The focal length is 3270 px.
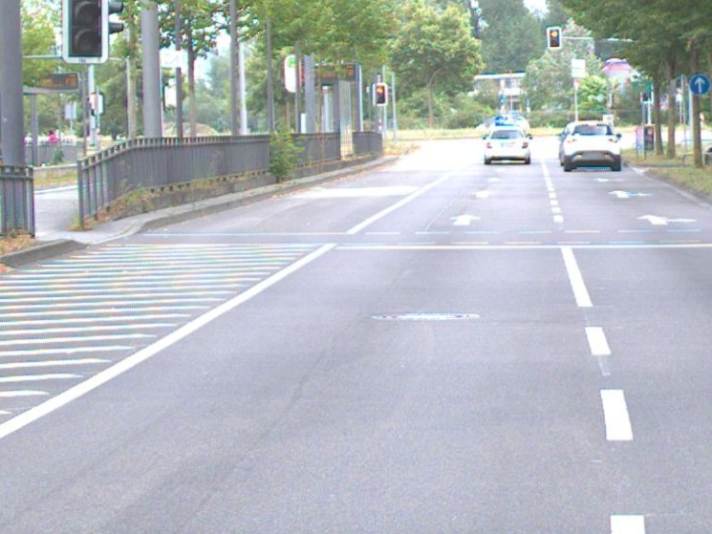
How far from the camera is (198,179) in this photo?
5723cm

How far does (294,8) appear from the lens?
76620 mm

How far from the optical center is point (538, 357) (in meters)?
21.1

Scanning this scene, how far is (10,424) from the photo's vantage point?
16.7 meters

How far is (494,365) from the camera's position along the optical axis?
20.3 m

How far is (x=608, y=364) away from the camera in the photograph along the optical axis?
20.5m

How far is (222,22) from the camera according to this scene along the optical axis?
66.8 meters

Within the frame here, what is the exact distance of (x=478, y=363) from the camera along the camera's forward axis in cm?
2075

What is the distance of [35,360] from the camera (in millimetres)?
21309
